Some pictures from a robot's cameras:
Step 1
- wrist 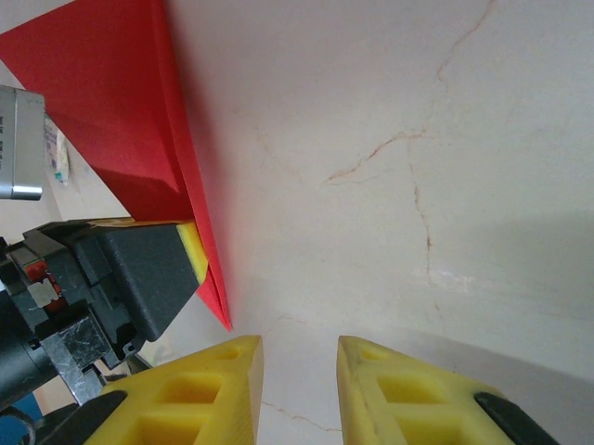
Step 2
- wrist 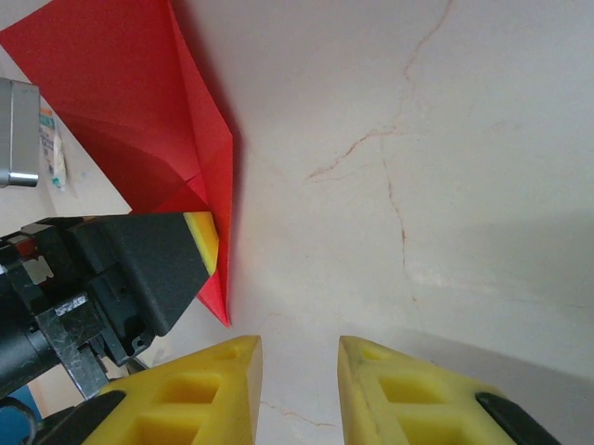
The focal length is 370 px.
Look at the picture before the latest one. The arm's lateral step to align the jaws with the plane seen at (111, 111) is 4.3 in to the left.
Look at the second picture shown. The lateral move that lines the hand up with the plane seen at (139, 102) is 3.4 in to the left.
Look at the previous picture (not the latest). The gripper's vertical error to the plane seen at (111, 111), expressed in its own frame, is 1.4 in up.
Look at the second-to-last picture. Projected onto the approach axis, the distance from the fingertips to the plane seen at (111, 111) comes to 5.7 in.
